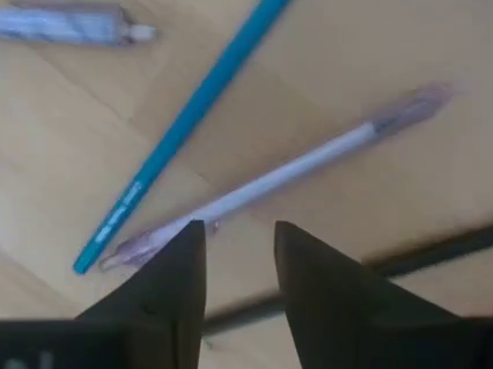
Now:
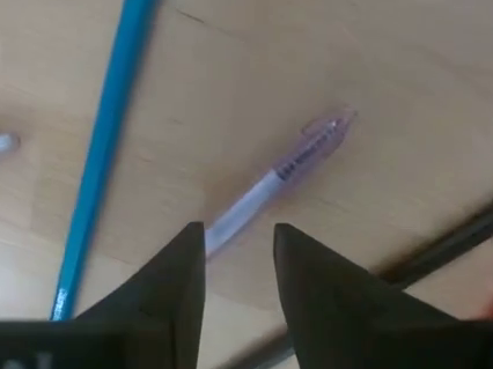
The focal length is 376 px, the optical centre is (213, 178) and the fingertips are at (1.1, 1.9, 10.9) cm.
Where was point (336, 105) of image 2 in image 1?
[437, 84]
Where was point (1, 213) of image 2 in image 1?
[112, 99]
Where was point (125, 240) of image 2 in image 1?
[207, 157]
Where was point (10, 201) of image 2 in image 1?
[122, 90]
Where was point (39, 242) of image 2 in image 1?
[133, 136]
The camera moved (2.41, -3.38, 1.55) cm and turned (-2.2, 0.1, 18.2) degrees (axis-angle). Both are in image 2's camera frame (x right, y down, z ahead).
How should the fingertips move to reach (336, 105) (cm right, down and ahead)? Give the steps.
Match in image 1: (437, 84)
Lens distortion: small
With the camera's turn undone = (437, 84) rotated by (2.2, -0.1, -18.2) degrees = (396, 2)
Parallax in y = 2 - 105 = -103 px
Pixels from centre = 2 - 178 = -176 px
Depth = (focal length * move down - pixels from centre * move ahead) / parallax = (376 * (-3.38) - (-176) * 1.55) / (-103) = (-1270.88 - (-272.8)) / (-103) = -998.08 / (-103) = 9.7 cm
Right of the camera = (x - centre x) * depth / focal length = (336 - 213) * 9.7 / 376 = 3.2 cm
Down from the camera = (y - centre y) * depth / focal length = (105 - 178) * 9.7 / 376 = -1.9 cm
Offset = (right, down, depth) - fingertips = (3.2, -1.9, 9.7) - (1.1, 1.9, 10.9) = (2.1, -3.8, -1.2) cm
If I closed now, would that point be between the fingertips? no
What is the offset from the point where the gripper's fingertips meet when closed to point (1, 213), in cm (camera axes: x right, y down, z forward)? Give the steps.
Match in image 1: (112, 99)
Lens distortion: small
With the camera's turn undone = (112, 99) rotated by (2.2, -0.1, -18.2) degrees = (89, 120)
Parallax in y = 120 - 213 = -93 px
Pixels from centre = 120 - 178 = -58 px
Depth = (focal length * move down - pixels from centre * move ahead) / parallax = (376 * (-3.38) - (-58) * 1.55) / (-93) = (-1270.88 - (-89.9)) / (-93) = -1180.98 / (-93) = 12.7 cm
Right of the camera = (x - centre x) * depth / focal length = (1 - 213) * 12.7 / 376 = -7.2 cm
Down from the camera = (y - centre y) * depth / focal length = (213 - 178) * 12.7 / 376 = 1.2 cm
Offset = (right, down, depth) - fingertips = (-7.2, 1.2, 12.7) - (1.1, 1.9, 10.9) = (-8.3, -0.7, 1.8) cm
If I closed now, would that point be between the fingertips? no
